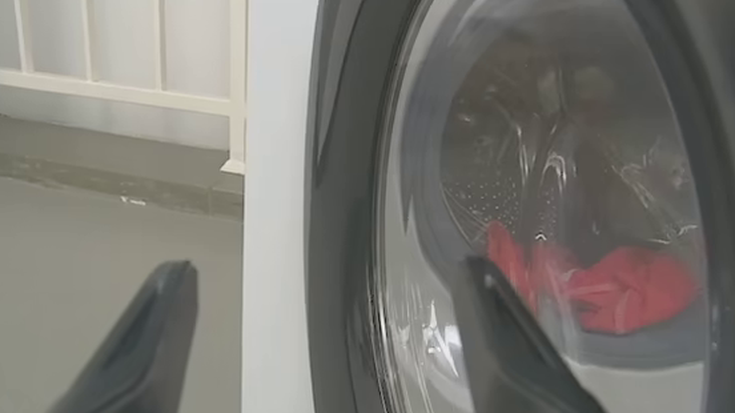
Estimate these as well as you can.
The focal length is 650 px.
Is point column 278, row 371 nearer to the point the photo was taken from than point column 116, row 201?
Yes
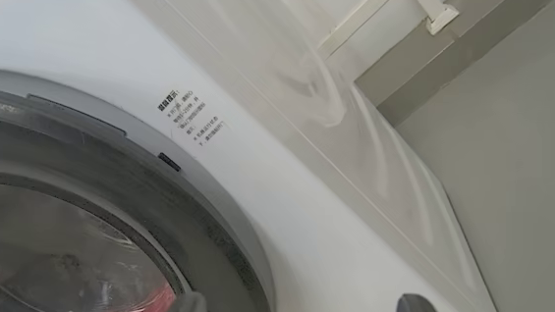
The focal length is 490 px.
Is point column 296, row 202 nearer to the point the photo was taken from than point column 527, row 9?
Yes
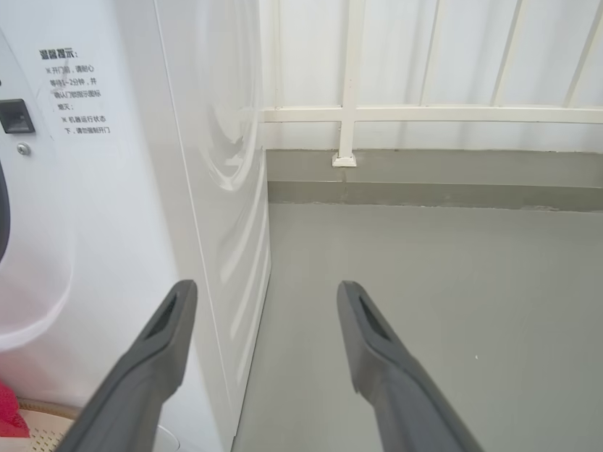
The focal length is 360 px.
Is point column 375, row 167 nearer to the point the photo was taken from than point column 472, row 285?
No
